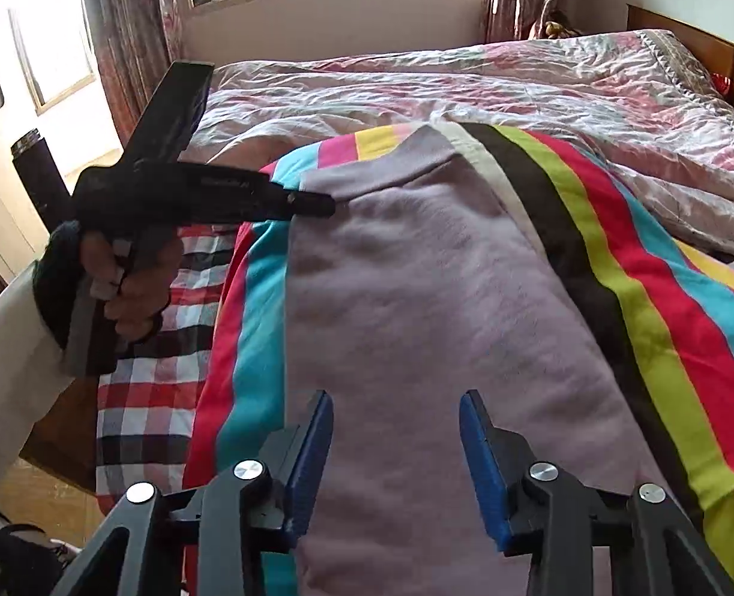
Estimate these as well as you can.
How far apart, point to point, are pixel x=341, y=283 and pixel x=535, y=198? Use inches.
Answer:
A string stretched from pixel x=341, y=283 to pixel x=535, y=198 would measure 7.2in.
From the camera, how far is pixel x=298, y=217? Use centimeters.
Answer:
From where the picture was taken, pixel x=298, y=217 is about 28.9cm away.
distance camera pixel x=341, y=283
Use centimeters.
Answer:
Pixel x=341, y=283 is at a depth of 25.1cm.
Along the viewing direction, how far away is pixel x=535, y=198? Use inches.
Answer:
Seen from the camera, pixel x=535, y=198 lies at a depth of 11.4in.
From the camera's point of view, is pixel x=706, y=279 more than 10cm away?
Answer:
Yep.
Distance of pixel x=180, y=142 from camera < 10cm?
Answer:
Nope.
